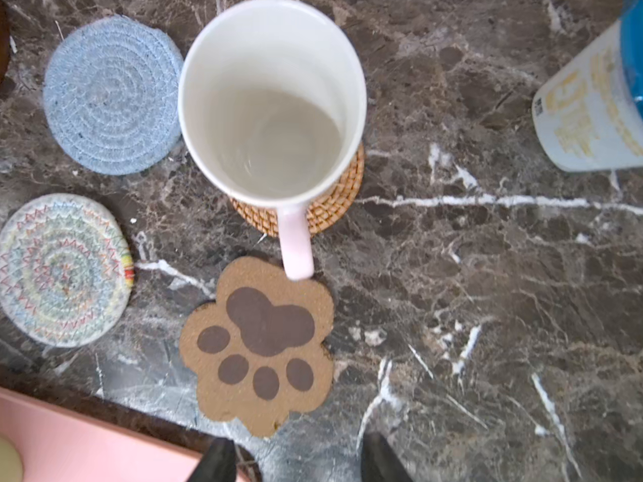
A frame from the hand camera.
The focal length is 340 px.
tool-frame up/down offset to the round rattan coaster located at (339,196):
up: 16 mm
the round rattan coaster located at (339,196) sideways correction:
right: 29 mm
distance from camera to the round rattan coaster located at (339,196):
249 mm
